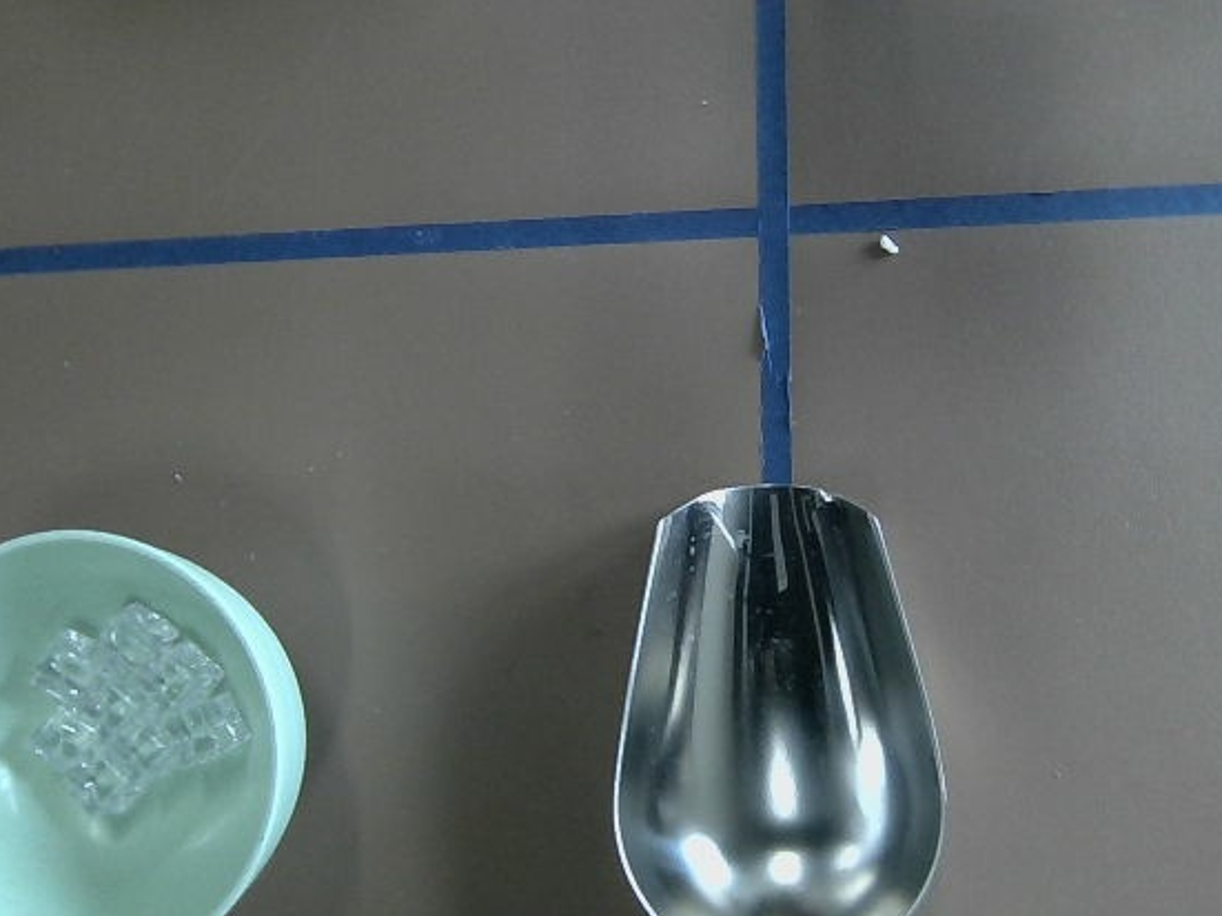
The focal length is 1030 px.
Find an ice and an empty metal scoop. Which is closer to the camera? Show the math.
Ice: pixel (129, 708), depth ≈ 35.8 cm
Empty metal scoop: pixel (783, 752), depth ≈ 31.0 cm
Comparison: 31.0 < 35.8
Closer to the camera: empty metal scoop
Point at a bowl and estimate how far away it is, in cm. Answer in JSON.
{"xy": [245, 881], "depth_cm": 31.2}
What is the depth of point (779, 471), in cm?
34.7
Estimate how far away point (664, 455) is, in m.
0.352
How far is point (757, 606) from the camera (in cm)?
32.1
